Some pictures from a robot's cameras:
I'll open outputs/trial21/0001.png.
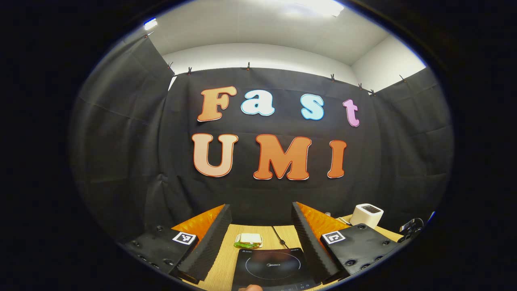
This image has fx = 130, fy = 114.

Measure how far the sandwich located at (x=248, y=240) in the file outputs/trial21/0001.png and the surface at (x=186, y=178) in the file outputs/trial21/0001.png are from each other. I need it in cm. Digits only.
58.2
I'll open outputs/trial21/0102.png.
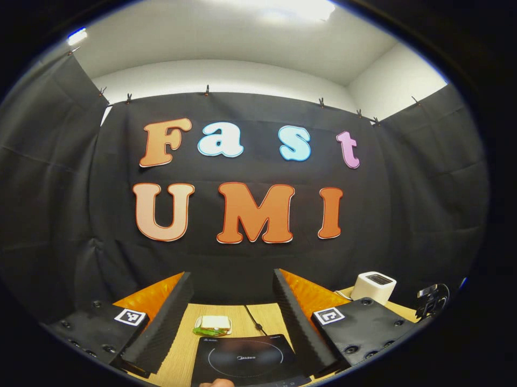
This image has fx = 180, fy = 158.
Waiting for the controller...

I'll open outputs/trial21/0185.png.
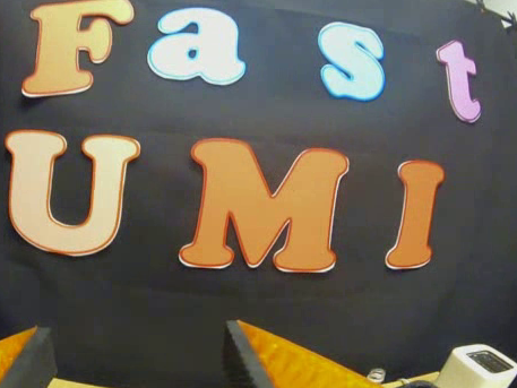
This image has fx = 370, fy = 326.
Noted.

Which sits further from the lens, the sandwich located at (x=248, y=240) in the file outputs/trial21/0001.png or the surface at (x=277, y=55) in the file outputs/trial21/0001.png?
surface at (x=277, y=55) in the file outputs/trial21/0001.png
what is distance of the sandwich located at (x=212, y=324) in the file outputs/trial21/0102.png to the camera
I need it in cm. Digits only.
43.4
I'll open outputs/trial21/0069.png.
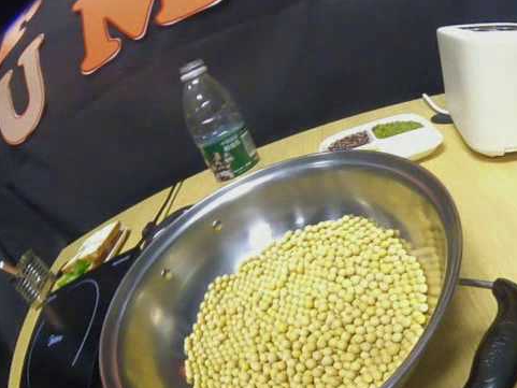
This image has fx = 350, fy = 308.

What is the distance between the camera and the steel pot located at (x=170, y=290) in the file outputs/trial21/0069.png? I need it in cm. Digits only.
28.6
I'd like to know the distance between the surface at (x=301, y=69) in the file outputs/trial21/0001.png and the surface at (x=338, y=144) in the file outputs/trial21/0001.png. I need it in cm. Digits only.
121.8
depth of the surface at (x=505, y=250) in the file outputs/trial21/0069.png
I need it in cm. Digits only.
18.8
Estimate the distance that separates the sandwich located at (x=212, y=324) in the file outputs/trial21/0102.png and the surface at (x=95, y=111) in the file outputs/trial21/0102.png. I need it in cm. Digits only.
139.6
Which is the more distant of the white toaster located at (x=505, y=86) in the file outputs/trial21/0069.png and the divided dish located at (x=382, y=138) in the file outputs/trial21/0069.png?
divided dish
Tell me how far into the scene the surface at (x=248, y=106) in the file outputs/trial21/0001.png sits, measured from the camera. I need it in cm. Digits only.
78.9
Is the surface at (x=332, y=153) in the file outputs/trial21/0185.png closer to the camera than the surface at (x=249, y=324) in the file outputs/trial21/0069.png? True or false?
False.
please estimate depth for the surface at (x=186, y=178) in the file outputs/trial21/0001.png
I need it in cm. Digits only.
74.2
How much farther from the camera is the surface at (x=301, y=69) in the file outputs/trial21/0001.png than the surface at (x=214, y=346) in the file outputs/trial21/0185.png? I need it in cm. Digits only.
52.1
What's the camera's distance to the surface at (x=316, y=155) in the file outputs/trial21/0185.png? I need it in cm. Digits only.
75.9
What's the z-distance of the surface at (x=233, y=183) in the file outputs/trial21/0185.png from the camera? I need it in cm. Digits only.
72.8
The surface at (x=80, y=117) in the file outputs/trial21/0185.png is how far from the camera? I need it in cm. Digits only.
66.8
